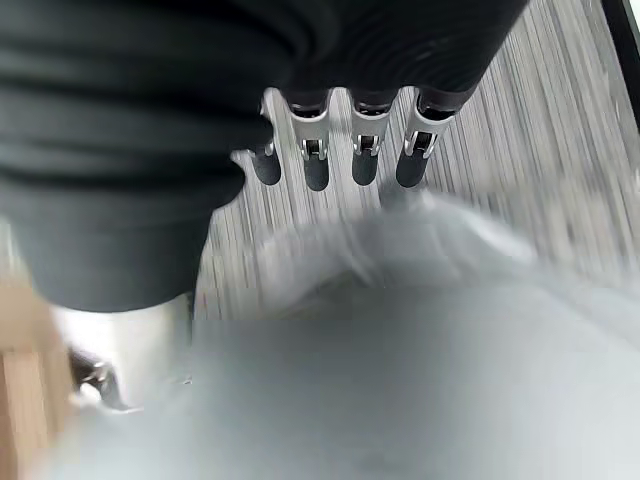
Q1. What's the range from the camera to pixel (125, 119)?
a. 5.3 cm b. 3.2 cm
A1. a

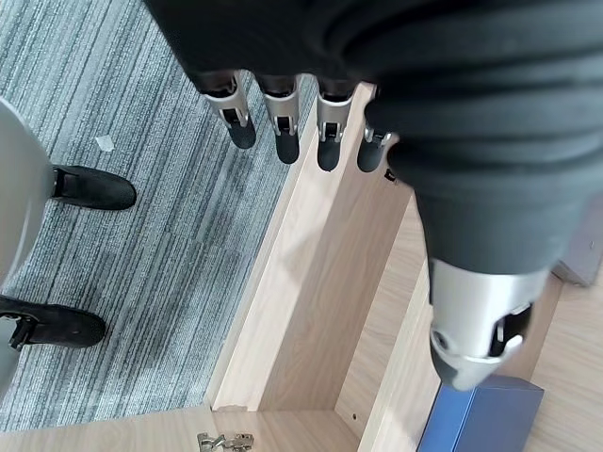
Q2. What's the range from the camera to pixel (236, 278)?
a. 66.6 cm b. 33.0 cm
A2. a

